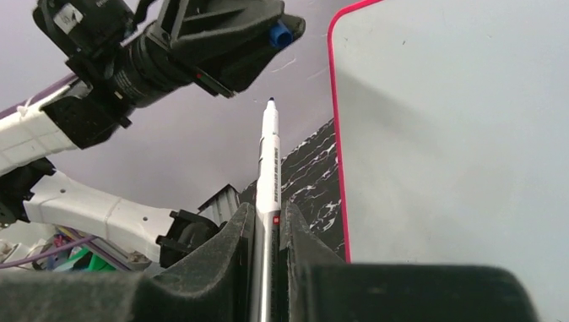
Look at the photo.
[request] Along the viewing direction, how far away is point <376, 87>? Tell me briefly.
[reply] The camera is 32.5 centimeters from point <376, 87>.
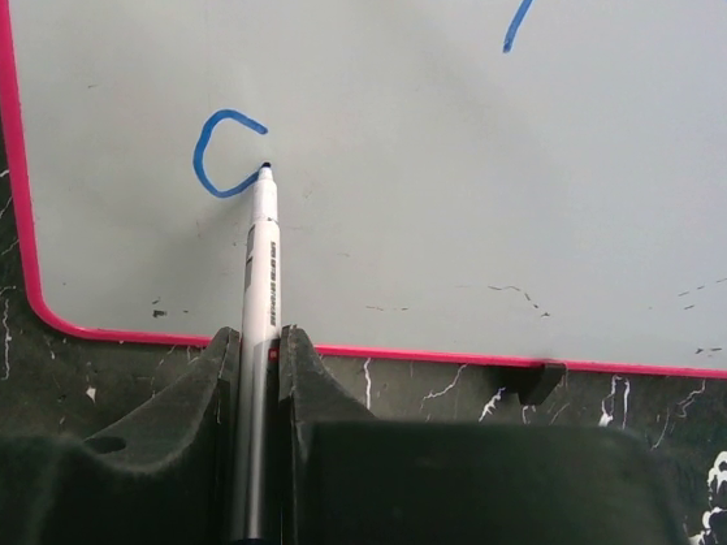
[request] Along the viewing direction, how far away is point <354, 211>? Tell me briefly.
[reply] The camera is 21.5 centimeters from point <354, 211>.
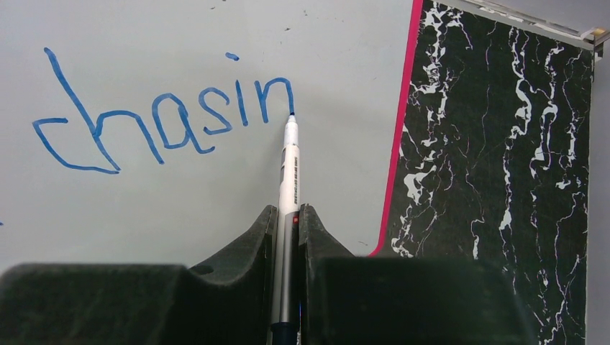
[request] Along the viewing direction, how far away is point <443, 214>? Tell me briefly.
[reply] The camera is 37.8 centimeters from point <443, 214>.
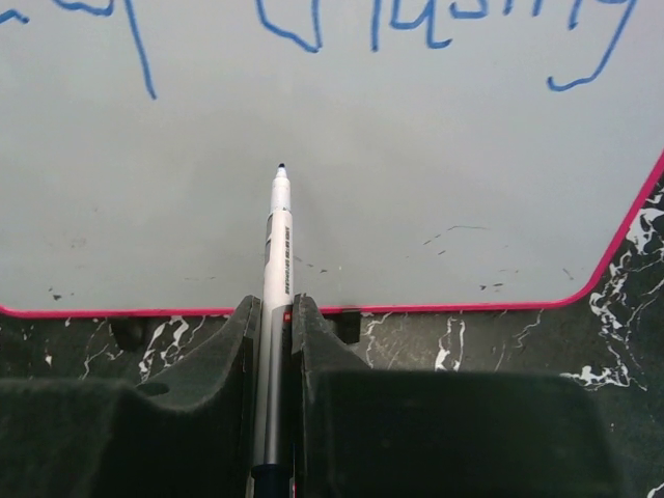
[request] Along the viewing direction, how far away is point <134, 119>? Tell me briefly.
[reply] The camera is 21.4 centimeters from point <134, 119>.
